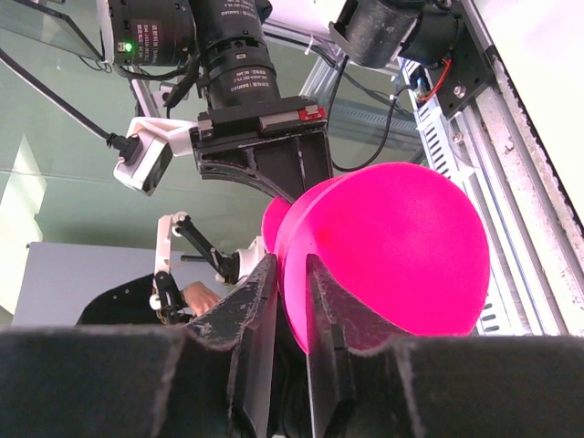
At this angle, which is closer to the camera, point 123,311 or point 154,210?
point 123,311

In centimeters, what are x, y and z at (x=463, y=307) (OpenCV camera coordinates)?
(7.3, 3.8, 15.5)

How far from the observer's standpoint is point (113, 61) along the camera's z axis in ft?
0.811

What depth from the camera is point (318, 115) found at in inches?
10.48

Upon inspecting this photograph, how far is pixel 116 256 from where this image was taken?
6.020 ft

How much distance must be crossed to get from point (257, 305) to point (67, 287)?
1953 mm

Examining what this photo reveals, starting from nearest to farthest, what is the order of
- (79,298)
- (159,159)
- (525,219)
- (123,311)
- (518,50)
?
(159,159)
(525,219)
(518,50)
(123,311)
(79,298)

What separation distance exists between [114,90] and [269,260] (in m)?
0.974

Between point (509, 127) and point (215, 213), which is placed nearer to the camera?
point (509, 127)

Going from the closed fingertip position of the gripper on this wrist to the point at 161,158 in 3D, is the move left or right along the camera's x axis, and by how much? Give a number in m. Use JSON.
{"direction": "left", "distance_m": 0.098}

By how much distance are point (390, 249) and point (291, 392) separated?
927 mm

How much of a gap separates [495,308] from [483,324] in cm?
2.3

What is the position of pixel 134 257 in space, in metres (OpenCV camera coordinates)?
(-0.840, 0.204, 1.858)

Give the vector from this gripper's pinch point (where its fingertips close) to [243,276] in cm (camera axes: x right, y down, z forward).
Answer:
(-14.3, 14.6, 85.1)

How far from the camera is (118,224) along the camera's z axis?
5.881 ft

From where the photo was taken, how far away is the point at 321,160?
0.933 ft

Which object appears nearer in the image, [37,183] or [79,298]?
[37,183]

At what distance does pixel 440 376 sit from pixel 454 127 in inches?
17.89

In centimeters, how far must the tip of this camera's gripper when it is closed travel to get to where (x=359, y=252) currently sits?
3.4

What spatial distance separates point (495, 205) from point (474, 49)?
18.1cm

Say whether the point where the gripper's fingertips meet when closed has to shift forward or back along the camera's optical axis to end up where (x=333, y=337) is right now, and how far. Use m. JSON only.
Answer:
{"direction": "back", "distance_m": 0.083}

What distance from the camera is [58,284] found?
168.7 centimetres

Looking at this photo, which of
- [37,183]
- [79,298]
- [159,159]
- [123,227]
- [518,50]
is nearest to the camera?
[159,159]

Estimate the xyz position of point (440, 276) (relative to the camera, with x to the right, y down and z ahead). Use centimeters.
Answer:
(6.6, 2.6, 16.1)

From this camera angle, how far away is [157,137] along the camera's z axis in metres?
0.263

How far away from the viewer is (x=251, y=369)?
51 mm

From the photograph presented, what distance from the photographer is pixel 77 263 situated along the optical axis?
1.764 metres
